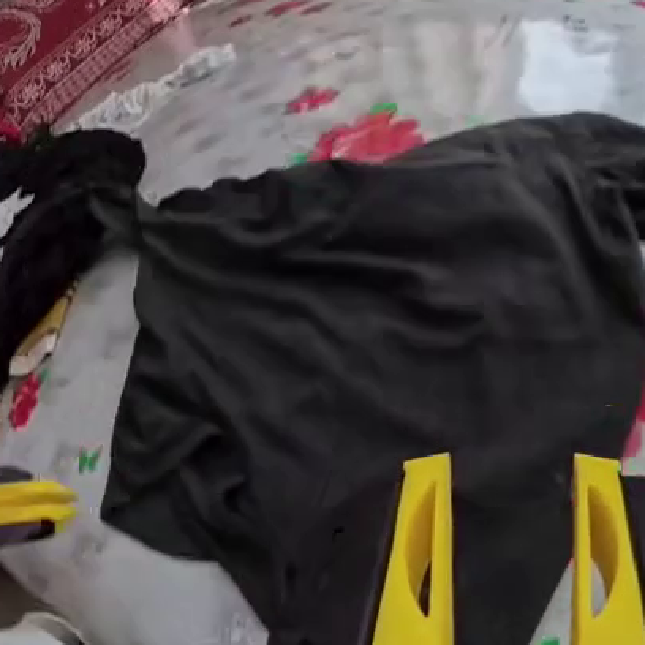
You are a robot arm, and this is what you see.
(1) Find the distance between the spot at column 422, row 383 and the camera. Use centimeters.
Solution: 32.4
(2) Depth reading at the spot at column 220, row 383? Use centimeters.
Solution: 40.8
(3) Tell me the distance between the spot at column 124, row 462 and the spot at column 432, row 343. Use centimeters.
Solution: 31.2
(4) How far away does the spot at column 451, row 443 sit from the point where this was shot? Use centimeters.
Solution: 28.6
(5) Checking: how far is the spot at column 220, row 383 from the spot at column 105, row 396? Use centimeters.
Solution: 18.0
